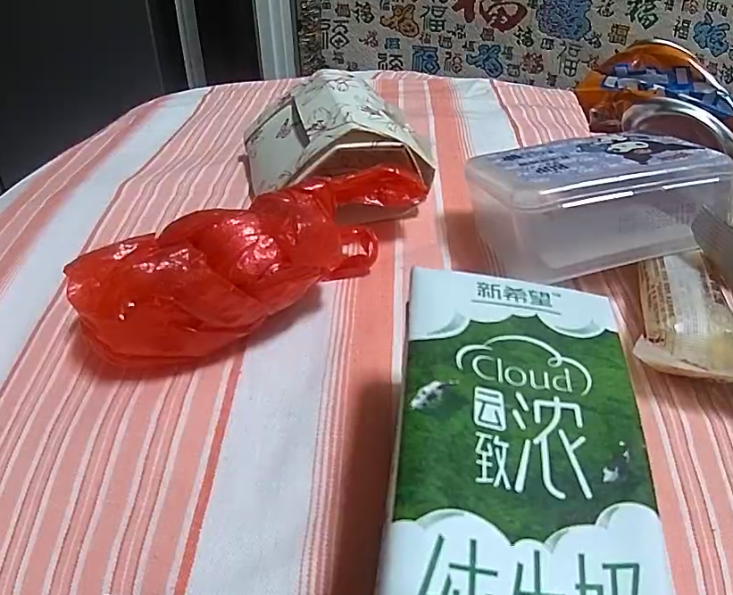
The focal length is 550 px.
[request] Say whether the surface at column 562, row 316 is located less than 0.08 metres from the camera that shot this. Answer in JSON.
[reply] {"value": false}
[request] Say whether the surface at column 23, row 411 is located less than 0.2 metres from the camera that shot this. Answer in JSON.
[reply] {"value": true}
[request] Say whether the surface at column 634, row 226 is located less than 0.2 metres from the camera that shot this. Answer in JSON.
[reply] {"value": true}
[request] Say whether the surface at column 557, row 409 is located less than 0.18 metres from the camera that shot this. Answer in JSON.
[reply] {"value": true}
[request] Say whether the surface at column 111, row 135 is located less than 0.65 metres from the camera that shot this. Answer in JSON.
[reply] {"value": true}
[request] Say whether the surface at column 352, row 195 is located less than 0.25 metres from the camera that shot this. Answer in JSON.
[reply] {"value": true}
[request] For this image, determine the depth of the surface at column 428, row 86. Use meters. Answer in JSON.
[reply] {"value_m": 0.365}
